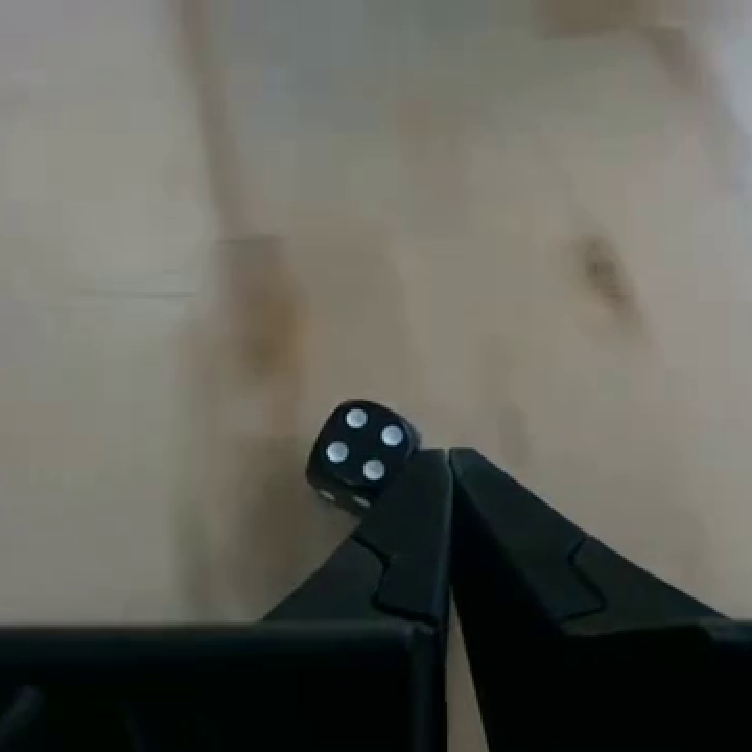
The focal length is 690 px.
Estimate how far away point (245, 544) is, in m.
0.107
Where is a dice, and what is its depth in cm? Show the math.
Pixel: (366, 445)
Endpoints: (322, 498), (390, 410)
Size in pixels = √((390 - 322)² + (498 - 410)²) = 111 px
True size ≈ 1.7 cm
Distance from the camera = focal length × true size / size in pixels = 690 × 1.7 / 111 = 10.6 cm
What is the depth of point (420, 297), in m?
0.130
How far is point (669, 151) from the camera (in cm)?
15.2
